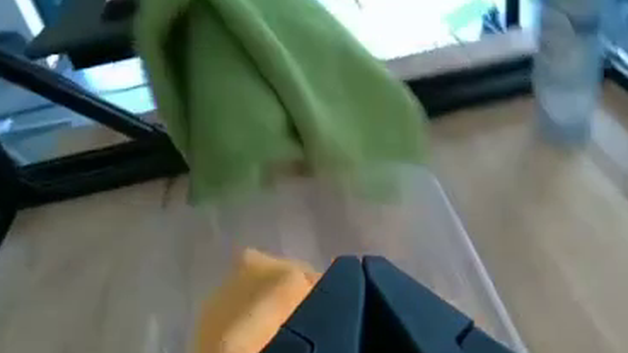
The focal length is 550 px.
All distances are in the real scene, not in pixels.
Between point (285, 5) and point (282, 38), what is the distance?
0.016m

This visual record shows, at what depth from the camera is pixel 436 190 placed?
0.551 metres

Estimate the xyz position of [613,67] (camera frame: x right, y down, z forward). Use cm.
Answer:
(35.1, -12.8, 64.8)

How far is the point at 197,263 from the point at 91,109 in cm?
22.3

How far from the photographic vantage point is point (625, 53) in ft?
2.167

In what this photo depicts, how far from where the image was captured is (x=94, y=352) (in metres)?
0.462

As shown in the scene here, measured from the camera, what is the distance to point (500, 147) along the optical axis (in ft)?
1.930

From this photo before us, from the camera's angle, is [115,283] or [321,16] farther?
[115,283]

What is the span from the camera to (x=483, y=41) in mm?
772

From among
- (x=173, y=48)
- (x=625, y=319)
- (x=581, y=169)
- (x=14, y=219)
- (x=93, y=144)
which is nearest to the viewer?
(x=173, y=48)

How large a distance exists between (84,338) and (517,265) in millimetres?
374

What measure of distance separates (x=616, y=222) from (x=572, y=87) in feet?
0.459

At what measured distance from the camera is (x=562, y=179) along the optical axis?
0.529m

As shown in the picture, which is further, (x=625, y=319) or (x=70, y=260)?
(x=70, y=260)

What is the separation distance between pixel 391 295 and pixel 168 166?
608mm

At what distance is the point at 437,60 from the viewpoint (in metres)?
0.754

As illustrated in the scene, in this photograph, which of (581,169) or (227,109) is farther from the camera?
(581,169)

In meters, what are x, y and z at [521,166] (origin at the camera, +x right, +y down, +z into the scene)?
(0.209, -0.010, 0.558)

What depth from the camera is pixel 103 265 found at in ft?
1.823

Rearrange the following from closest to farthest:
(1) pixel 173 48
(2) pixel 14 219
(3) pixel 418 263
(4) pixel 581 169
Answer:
1. (1) pixel 173 48
2. (3) pixel 418 263
3. (4) pixel 581 169
4. (2) pixel 14 219

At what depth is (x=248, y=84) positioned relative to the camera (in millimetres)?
259

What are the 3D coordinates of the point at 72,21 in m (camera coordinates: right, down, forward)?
(-0.451, -0.290, 1.037)

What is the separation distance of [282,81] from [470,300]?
0.263 metres
